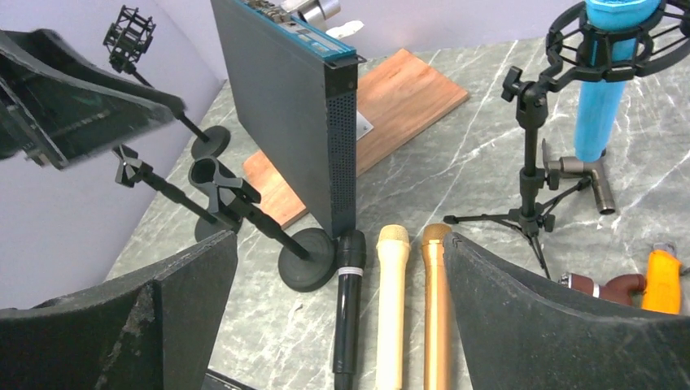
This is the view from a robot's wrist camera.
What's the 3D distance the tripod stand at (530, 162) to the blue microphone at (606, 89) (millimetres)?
85mm
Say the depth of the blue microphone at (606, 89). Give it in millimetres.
304mm
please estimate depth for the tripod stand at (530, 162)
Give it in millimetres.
335mm
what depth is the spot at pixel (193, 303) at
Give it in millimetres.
109mm
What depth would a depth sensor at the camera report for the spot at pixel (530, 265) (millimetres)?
456mm
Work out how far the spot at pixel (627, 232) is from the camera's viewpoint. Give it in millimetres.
433mm
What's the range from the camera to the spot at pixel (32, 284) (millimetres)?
699mm
